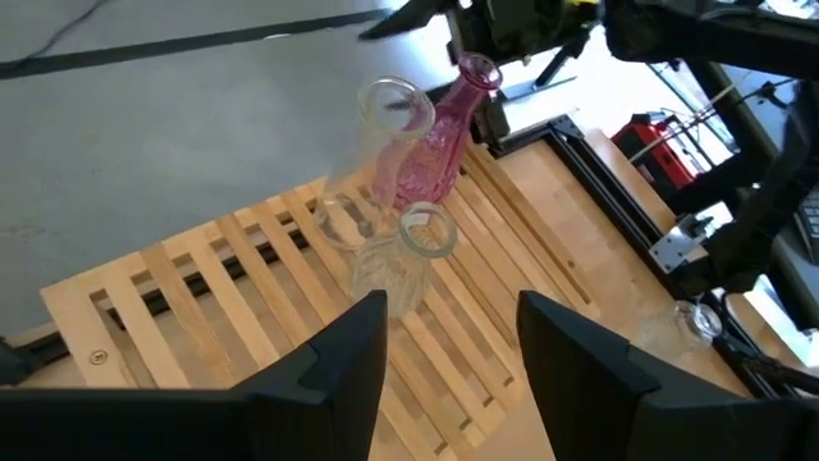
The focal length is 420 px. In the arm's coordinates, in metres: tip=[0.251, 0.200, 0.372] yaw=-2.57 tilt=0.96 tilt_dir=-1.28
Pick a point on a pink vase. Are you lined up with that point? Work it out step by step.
Pink vase: pixel (428, 172)
Where the gripper would land if lowered straight down: (314, 418)
Gap right in the image ≈ 0.064 m
Gap up in the image ≈ 0.191 m
Image right, in the arm's axes = (cos(yaw), sin(yaw)) = (cos(-2.57), sin(-2.57)) = (-0.841, -0.541)
Image up, in the arm's axes = (-sin(yaw), cos(yaw)) = (0.541, -0.841)
Move = gap right * image right + gap up * image up = 0.064 * (-0.841, -0.541) + 0.191 * (0.541, -0.841) = (0.050, -0.195) m
New position = tip + move = (0.251, 0.200) + (0.050, -0.195) = (0.301, 0.005) m
Length of the move = sqrt(0.050^2 + (-0.195)^2) = 0.201 m
Lined up (within 0.02 m)? 0.201 >= 0.02, so no
